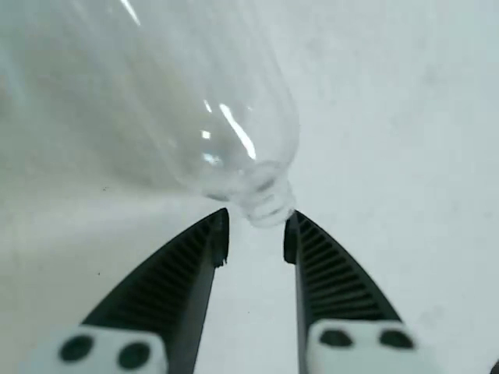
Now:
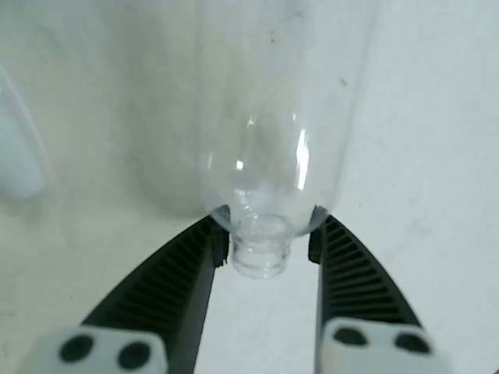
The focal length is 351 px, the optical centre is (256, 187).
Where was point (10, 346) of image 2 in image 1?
[23, 259]
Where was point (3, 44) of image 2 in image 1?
out of view
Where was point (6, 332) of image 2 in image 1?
[14, 243]
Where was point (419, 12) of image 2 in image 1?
out of view
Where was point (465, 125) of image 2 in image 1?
out of view
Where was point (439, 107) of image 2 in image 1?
out of view
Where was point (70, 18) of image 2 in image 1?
out of view
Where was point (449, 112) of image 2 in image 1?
out of view
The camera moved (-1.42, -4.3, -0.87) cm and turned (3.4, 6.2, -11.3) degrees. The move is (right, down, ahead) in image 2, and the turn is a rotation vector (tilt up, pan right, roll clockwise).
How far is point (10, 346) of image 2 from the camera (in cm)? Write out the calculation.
In image 1: (23, 259)
Lens distortion: small
Corrected for the turn = (23, 259) rotated by (-3.4, -6.2, 11.3) degrees = (-52, 232)
Shift in y = 232 - 346 = -114 px
Pixels from centre = 232 - 187 = 45 px
Depth = (focal length · move down - pixels from centre · move ahead) / shift = (351 · (-4.3) - 45 · (-0.87)) / (-114) = (-1509.3 - (-39.15)) / (-114) = -1470.15 / (-114) = 12.9 cm
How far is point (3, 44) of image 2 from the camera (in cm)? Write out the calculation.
In image 1: out of view, so can't triangulate
Estimated depth ≈ 9.1 cm
